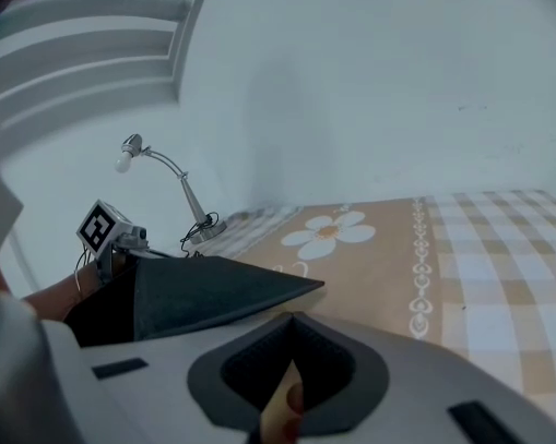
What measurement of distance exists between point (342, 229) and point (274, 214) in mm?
295

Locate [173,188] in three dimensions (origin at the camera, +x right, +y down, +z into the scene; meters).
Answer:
(-0.517, -0.169, 0.741)

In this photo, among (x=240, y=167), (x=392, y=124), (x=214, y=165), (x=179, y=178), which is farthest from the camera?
(x=214, y=165)

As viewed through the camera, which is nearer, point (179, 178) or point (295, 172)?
point (295, 172)

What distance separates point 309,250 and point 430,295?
17.7 centimetres

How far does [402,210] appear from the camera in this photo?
0.266 m

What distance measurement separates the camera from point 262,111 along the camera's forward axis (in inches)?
18.43

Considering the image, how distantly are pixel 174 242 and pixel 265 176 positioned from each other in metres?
0.547

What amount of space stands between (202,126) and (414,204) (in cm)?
85.0

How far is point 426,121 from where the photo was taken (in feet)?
0.764

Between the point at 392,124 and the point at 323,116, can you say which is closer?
the point at 392,124

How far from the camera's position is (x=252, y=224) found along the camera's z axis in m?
0.538

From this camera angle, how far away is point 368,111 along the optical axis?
11.84 inches

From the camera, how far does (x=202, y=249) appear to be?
476 millimetres

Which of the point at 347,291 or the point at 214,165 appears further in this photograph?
the point at 214,165

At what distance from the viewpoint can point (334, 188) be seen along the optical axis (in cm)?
43.2

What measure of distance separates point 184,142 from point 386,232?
970 mm

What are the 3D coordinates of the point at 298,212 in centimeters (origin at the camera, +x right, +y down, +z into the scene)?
(6.2, -3.0, 48.7)

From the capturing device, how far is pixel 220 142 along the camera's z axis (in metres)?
0.648

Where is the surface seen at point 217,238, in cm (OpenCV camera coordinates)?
(-20.0, 5.3, 53.2)

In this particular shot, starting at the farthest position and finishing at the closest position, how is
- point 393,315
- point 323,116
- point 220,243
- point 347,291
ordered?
1. point 220,243
2. point 323,116
3. point 347,291
4. point 393,315

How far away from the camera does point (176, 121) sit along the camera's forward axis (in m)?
0.742

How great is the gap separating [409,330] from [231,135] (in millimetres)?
715
